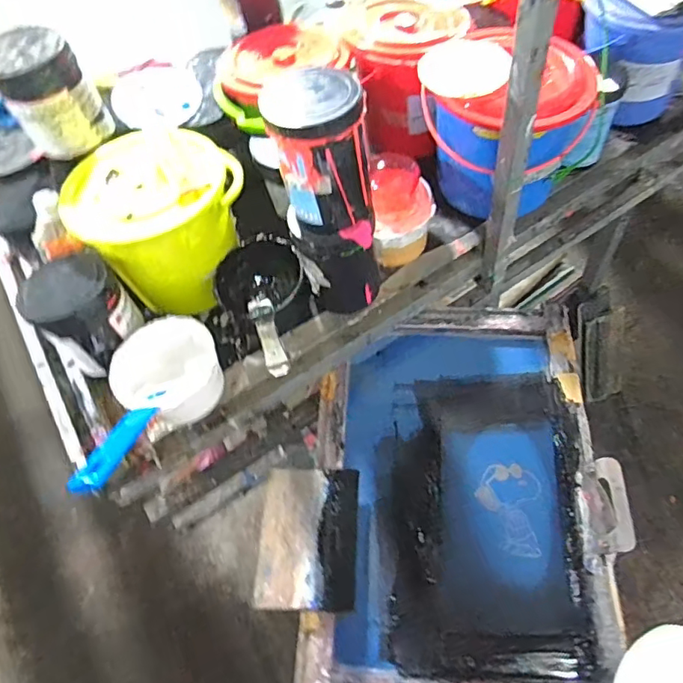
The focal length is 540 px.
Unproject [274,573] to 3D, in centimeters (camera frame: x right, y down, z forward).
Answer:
(-8.2, 29.2, 71.9)

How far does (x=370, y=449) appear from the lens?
82.2 centimetres

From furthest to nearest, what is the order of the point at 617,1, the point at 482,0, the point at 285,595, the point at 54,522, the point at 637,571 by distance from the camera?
1. the point at 54,522
2. the point at 637,571
3. the point at 482,0
4. the point at 617,1
5. the point at 285,595

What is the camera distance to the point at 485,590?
2.420ft

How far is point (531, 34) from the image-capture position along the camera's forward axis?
20.86 inches

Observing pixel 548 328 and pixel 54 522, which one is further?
pixel 54 522

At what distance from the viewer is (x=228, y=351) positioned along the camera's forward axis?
0.808 m

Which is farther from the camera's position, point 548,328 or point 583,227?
point 583,227

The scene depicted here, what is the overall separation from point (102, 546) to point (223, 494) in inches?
32.61

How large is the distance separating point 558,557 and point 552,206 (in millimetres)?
572

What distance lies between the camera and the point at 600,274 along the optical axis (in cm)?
137.4

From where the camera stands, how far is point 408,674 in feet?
2.278

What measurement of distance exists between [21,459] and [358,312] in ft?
4.457

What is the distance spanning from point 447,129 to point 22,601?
1.565 meters

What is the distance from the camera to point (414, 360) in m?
0.887

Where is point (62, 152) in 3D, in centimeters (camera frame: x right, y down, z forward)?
(-39.1, -26.8, 77.8)

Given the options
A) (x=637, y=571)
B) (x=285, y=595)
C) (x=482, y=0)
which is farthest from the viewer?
(x=637, y=571)

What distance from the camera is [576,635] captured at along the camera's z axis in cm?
69.0

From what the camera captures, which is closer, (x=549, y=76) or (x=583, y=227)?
(x=549, y=76)

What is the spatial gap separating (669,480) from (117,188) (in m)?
1.574

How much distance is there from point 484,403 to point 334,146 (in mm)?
478

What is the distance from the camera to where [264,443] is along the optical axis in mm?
864

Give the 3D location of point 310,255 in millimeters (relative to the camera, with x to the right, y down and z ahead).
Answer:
(-39, -114, 710)
